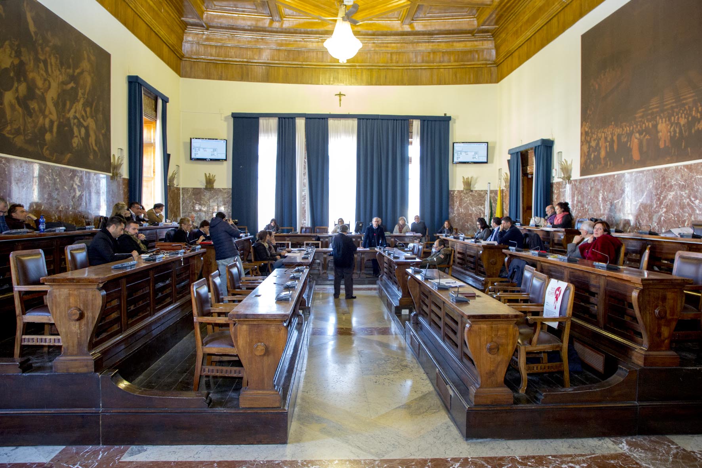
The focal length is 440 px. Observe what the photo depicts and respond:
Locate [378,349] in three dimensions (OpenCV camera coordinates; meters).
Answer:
(0.32, 1.32, 5.04)

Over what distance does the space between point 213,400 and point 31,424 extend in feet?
3.96

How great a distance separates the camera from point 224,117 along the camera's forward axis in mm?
13164

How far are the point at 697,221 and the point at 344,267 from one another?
511cm

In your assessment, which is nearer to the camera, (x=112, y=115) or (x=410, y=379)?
(x=410, y=379)

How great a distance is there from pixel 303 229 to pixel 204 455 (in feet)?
34.5

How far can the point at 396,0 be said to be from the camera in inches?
424

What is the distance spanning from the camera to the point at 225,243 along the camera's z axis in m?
6.51

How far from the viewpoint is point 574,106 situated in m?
9.26

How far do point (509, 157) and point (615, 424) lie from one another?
1047cm

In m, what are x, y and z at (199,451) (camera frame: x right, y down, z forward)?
(-1.01, 1.45, 2.93)

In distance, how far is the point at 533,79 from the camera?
1105 cm

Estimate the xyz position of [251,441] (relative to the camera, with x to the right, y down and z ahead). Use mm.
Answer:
(-683, 1421, 3016)

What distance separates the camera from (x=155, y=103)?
11.1 m

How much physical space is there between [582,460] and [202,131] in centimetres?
1267

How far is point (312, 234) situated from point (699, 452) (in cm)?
952

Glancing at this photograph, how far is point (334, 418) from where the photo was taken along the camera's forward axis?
3.40 m

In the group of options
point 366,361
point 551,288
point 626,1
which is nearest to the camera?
point 551,288

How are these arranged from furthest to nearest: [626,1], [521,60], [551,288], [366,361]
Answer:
[521,60], [626,1], [366,361], [551,288]

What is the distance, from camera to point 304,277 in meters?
5.02

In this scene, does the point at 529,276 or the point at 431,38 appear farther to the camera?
the point at 431,38

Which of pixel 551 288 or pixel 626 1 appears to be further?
pixel 626 1

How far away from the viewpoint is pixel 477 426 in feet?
9.93
